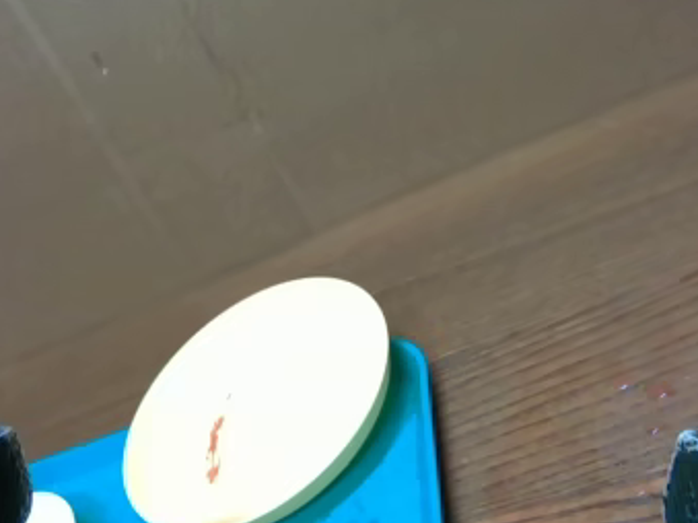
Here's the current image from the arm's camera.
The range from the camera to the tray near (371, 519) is 12.7 in.
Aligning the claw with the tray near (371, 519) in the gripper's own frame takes 0.5 in right and 7.7 in down.
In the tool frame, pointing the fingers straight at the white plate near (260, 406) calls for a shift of 2.2 in left and 8.5 in down.
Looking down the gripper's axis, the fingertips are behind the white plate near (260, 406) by 10.6 in.
